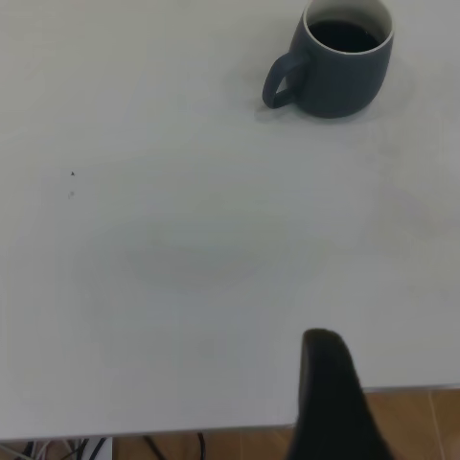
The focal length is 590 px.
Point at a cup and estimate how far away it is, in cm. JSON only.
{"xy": [337, 57], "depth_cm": 49.7}
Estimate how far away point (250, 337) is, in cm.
48.0
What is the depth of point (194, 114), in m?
0.575
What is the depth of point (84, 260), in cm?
51.0
